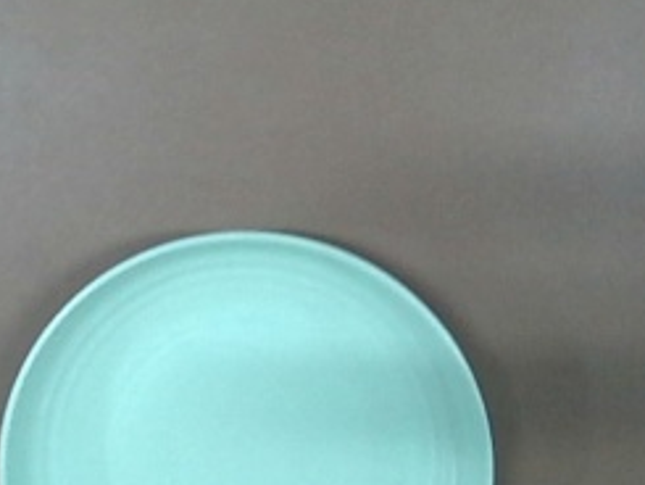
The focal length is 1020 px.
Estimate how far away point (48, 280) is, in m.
0.429
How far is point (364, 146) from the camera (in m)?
0.421
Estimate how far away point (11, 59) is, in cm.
41.9
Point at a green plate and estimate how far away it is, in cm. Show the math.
Location: (248, 473)
Opposite edges: (1, 471), (490, 471)
Span in the image = 490 - 1 = 489 px
True span ≈ 19.8 cm
Distance from the camera = focal length × true span / span in the image = 1020 × 19.8 / 489 = 41.3 cm
